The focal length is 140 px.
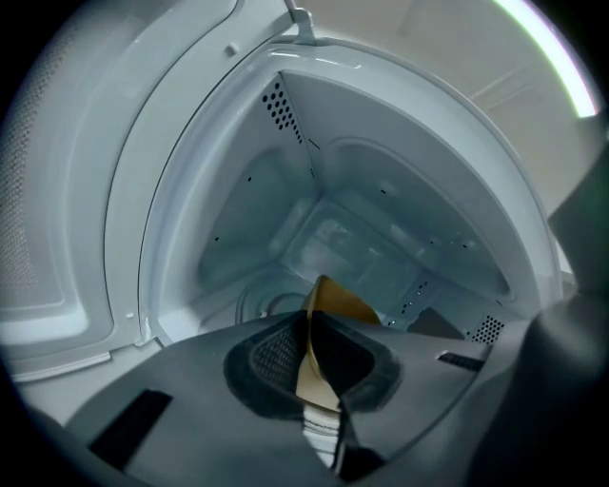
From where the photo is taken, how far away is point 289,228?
0.276 metres

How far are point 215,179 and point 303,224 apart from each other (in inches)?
9.15

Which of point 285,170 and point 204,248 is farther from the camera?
point 285,170

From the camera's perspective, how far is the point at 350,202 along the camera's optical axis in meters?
0.238

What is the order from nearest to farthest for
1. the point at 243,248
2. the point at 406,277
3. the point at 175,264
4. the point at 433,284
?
the point at 175,264 < the point at 243,248 < the point at 433,284 < the point at 406,277

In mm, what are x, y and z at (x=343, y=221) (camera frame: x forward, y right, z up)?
(283, 76, 44)

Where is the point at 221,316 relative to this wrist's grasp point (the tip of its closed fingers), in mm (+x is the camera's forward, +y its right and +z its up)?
(2, -86, -14)

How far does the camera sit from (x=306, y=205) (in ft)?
0.882

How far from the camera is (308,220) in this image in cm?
29.0

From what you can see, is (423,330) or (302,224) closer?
(423,330)

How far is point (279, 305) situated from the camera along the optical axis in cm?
18.1

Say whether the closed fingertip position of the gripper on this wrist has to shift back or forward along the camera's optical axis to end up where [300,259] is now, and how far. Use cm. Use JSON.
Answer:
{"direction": "forward", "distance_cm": 19.2}

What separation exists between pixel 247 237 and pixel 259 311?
8.5 centimetres

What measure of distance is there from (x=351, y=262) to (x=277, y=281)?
15.7 centimetres

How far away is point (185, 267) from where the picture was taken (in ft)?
0.244

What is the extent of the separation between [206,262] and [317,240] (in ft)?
0.732

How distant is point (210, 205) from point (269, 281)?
0.170 metres

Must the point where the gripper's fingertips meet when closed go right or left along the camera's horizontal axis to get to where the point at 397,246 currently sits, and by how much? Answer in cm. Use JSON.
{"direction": "right", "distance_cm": 17.1}

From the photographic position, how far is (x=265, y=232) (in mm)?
207

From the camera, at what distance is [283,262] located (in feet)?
0.966

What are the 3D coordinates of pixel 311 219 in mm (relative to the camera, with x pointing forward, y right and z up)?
(291, 11, 49)

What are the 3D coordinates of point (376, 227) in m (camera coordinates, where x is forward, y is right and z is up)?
(0.257, 0.134, 0.029)

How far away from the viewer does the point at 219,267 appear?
0.408 ft

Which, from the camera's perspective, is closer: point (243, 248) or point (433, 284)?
point (243, 248)

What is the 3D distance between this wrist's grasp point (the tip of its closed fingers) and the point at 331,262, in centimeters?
19.4

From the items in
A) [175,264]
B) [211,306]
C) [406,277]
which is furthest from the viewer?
[406,277]

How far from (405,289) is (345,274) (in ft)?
0.456
